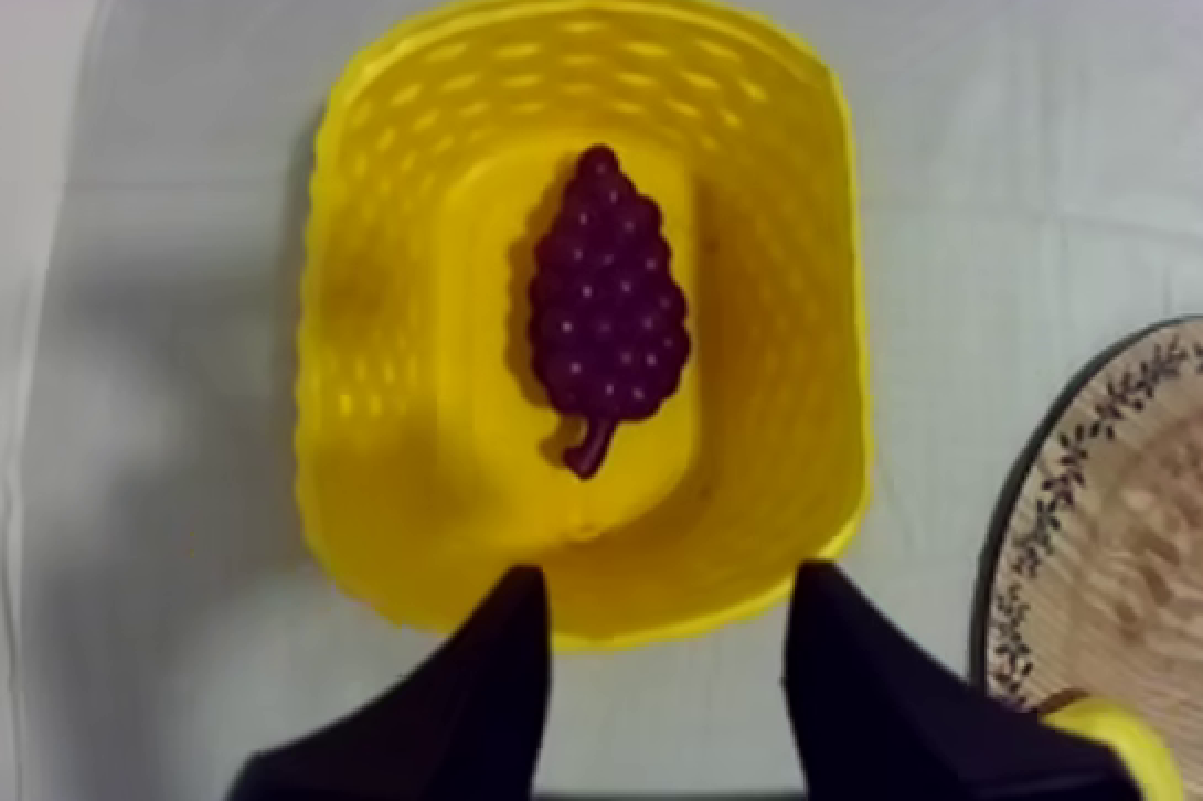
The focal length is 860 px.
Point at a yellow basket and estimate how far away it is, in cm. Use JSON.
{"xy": [528, 73], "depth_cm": 34.1}
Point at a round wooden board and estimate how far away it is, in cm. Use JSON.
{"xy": [1146, 603], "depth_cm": 39.5}
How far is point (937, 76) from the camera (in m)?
0.414
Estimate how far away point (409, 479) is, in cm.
34.8
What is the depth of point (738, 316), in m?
0.383
